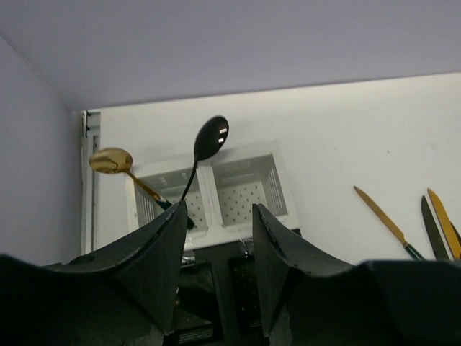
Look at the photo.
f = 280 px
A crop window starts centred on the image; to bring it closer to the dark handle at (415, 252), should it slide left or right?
right

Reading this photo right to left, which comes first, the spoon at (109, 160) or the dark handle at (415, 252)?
the dark handle

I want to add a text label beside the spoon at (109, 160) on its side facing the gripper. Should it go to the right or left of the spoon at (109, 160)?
right

